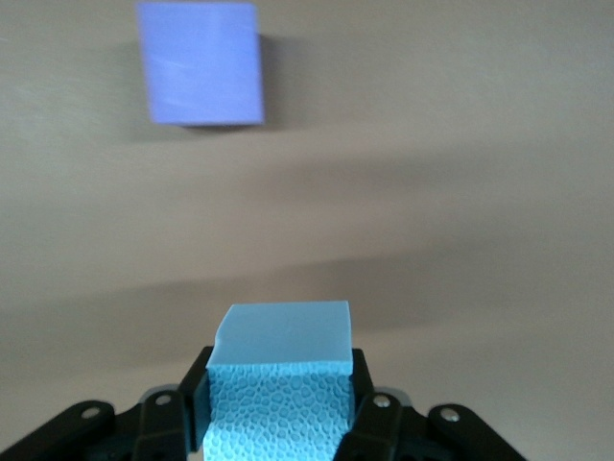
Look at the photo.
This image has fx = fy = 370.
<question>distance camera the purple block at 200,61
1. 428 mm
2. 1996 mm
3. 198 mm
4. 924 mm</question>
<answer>3. 198 mm</answer>
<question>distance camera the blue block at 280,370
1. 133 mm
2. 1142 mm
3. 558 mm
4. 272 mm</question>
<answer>1. 133 mm</answer>
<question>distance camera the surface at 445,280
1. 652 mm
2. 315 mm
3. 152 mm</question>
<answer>2. 315 mm</answer>
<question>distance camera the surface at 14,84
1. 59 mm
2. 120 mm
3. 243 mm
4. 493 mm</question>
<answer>3. 243 mm</answer>
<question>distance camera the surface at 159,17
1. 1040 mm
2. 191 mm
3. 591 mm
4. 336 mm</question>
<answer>2. 191 mm</answer>
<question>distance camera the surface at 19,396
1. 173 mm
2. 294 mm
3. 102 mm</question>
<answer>2. 294 mm</answer>
